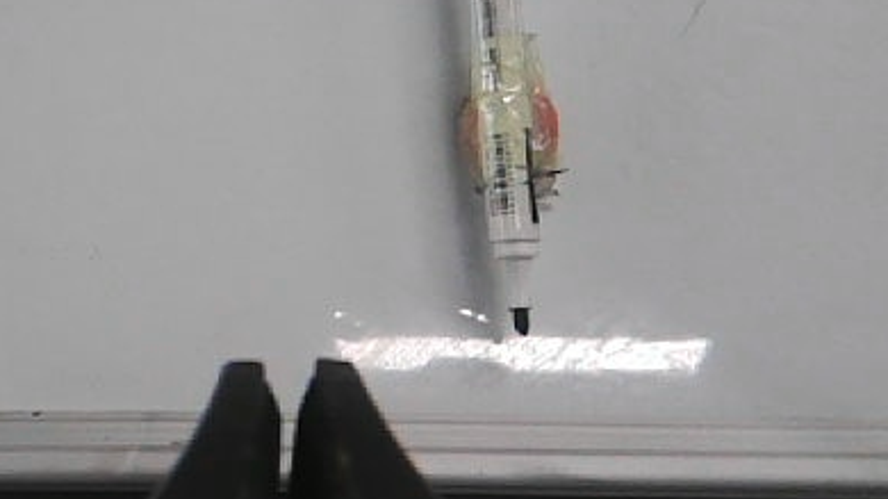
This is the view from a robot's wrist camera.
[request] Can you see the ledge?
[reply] yes
